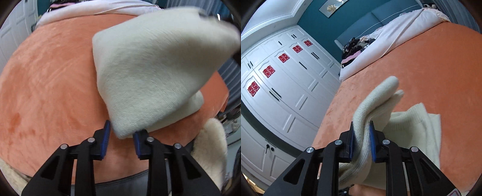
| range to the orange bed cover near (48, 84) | 0.179 metres |
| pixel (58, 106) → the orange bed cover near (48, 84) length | 0.076 metres |
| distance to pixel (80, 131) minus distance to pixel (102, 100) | -0.043 metres |
